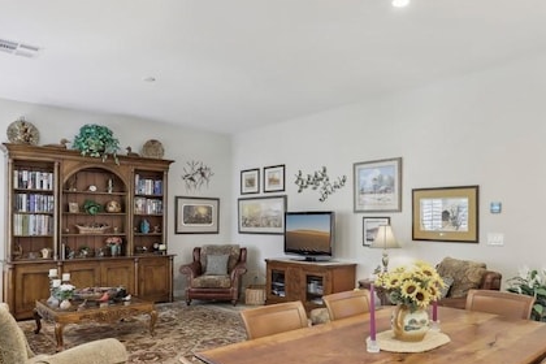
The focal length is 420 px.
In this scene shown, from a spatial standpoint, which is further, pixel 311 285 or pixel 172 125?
pixel 172 125

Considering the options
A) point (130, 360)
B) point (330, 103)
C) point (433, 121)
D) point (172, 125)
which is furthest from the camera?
point (172, 125)

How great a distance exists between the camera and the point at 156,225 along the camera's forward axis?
698 centimetres

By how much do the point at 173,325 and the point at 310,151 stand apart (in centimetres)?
316

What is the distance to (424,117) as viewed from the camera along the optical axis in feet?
16.2

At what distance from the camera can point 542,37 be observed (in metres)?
3.60

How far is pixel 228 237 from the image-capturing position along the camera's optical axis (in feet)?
25.7

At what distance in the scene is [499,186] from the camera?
165 inches

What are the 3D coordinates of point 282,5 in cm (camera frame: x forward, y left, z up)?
(321, -8, 130)

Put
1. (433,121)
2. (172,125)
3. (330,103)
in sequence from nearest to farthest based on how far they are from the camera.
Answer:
1. (433,121)
2. (330,103)
3. (172,125)

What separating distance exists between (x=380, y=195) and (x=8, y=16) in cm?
417

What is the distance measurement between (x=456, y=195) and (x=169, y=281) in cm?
443

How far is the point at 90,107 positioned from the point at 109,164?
0.84 metres

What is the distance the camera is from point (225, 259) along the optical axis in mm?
6744

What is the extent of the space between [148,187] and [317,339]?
546 cm

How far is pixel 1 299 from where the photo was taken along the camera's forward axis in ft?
18.1

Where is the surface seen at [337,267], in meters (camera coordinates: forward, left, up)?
(5.32, -0.84, -1.11)

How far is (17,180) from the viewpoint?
5.75 meters

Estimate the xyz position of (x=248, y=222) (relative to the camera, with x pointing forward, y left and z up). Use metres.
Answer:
(7.43, 0.41, -0.74)

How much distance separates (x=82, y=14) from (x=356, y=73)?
266 cm

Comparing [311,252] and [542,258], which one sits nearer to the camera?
[542,258]

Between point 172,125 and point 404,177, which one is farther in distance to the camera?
point 172,125

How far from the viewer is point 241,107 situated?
6.11m
